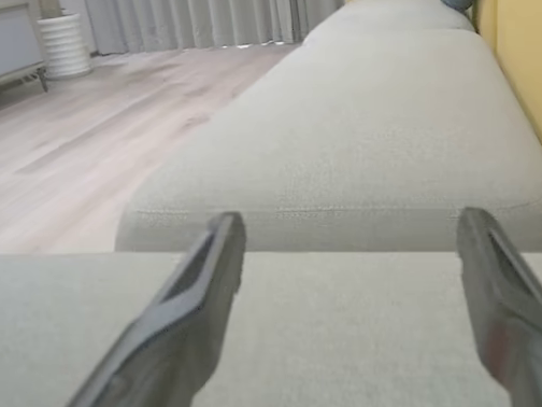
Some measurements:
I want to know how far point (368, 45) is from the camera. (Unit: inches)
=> 49.3
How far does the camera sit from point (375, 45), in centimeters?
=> 124.1
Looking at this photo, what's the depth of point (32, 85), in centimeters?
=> 338.3
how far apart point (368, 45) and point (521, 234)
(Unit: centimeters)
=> 82.6
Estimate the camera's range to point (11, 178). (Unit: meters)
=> 1.897
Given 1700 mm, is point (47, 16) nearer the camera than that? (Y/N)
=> N
